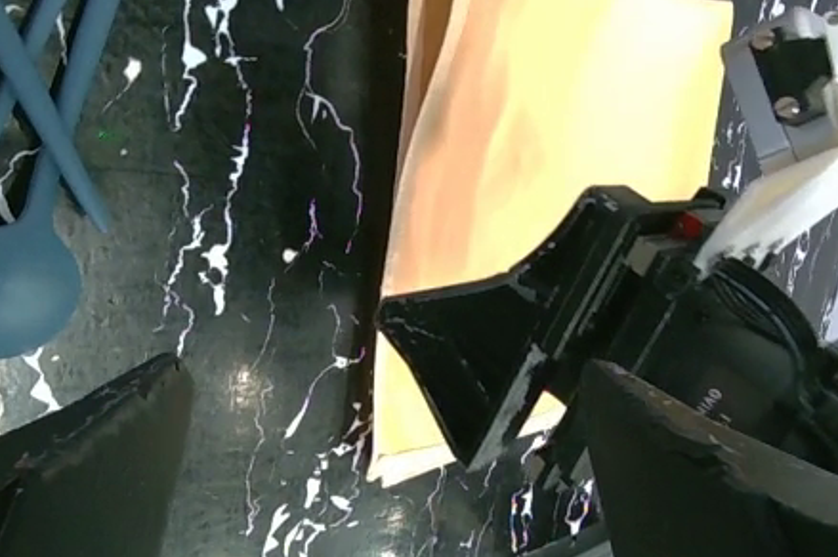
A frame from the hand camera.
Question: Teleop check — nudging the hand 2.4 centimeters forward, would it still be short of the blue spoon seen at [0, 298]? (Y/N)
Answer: Y

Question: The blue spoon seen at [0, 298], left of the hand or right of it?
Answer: Left

